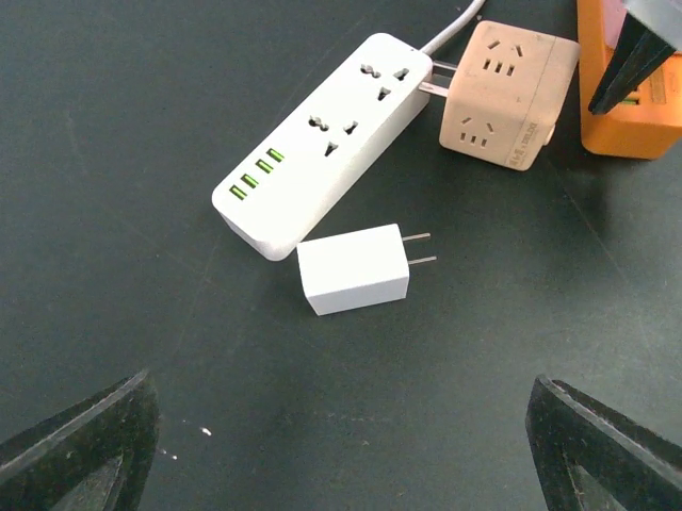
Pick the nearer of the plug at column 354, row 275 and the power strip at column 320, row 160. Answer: It's the plug.
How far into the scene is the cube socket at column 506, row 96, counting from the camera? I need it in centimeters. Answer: Depth: 21.4 cm.
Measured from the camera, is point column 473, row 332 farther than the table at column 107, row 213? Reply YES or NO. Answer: NO
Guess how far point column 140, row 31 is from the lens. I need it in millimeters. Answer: It's 336 mm away.
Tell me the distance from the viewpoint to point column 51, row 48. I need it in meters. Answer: Maybe 0.339 m.
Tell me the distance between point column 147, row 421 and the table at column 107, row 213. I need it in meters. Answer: 0.230 m
